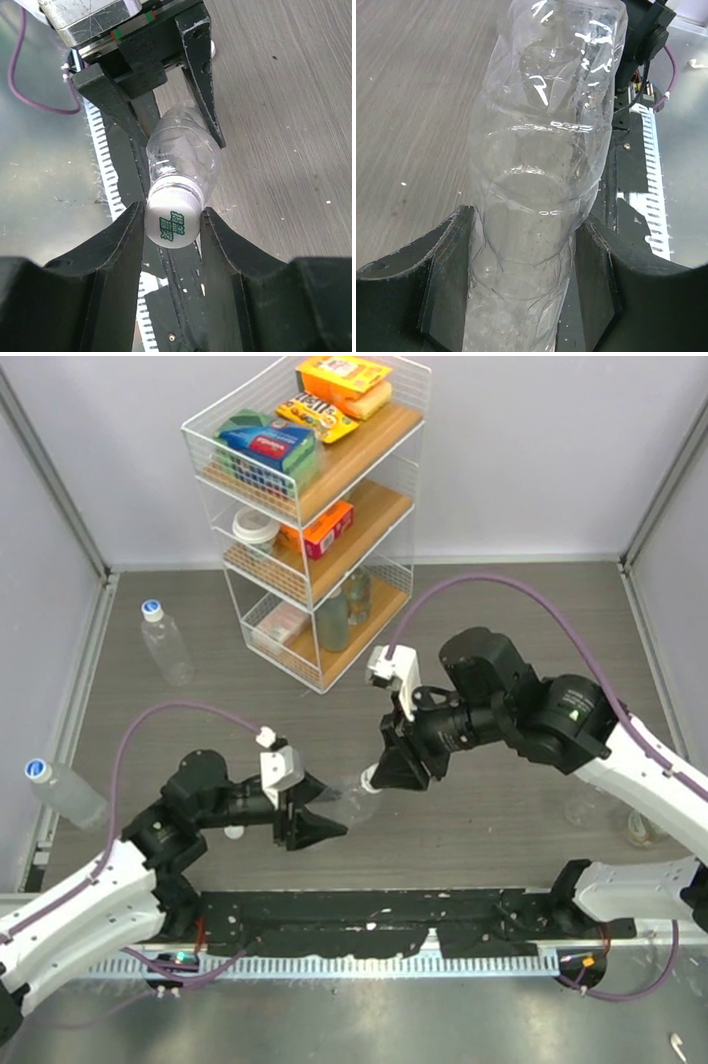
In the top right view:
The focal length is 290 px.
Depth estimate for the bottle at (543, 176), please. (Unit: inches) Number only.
4.5
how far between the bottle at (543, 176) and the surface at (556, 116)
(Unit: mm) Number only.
24
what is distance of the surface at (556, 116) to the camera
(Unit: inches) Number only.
4.4
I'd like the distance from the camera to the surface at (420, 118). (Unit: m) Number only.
0.367
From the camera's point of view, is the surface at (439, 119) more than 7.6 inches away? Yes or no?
Yes.
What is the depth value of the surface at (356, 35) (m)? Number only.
0.422
